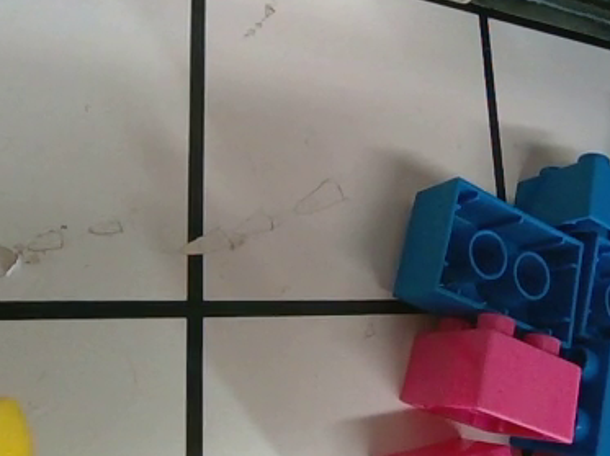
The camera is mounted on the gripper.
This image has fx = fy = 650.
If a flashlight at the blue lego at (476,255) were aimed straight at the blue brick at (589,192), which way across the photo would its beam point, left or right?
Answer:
right
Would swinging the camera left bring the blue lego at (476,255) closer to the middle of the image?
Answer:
no
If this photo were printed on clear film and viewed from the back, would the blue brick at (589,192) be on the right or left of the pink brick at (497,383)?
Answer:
left
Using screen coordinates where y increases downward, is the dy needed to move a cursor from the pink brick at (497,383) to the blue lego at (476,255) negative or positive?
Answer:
negative
